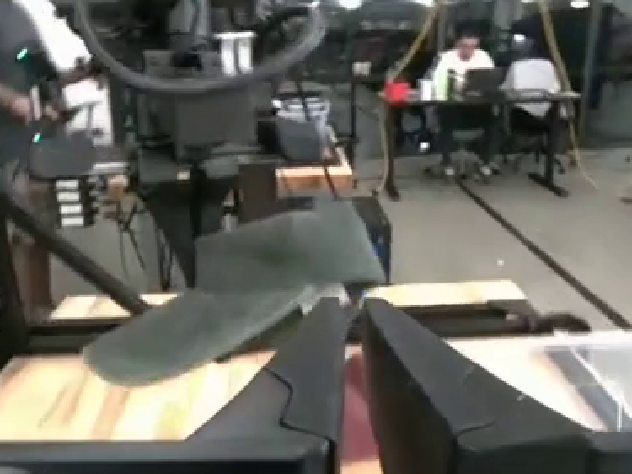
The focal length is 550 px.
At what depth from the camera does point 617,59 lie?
459.8 centimetres

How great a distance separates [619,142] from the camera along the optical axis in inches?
189.39

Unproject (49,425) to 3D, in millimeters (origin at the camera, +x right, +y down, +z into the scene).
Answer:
(-299, 212, 610)

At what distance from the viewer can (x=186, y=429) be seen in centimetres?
59.8

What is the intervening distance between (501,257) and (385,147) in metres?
1.796

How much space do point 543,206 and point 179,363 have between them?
13.848 feet

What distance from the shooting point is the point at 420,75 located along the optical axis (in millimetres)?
4652

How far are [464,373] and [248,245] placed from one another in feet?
0.884

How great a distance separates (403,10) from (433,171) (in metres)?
1.363

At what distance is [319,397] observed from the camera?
0.220 ft

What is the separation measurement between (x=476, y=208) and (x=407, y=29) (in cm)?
163.5

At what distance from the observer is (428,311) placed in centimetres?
82.5

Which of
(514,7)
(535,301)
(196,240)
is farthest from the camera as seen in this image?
(514,7)

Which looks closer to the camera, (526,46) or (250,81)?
(250,81)

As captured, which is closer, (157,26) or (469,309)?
(157,26)

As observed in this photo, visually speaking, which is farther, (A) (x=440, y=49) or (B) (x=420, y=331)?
(A) (x=440, y=49)

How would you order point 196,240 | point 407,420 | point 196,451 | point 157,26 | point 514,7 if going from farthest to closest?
point 514,7
point 196,240
point 157,26
point 407,420
point 196,451

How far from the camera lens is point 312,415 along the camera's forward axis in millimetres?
63

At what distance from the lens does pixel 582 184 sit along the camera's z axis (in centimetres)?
469.1

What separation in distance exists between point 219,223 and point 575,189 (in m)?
4.727

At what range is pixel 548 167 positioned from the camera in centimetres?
465.5

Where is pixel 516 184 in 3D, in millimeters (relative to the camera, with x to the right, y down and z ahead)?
(1725, -450, 4754)

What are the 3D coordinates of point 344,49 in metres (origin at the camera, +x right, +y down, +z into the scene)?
(0.239, -1.571, 4.618)
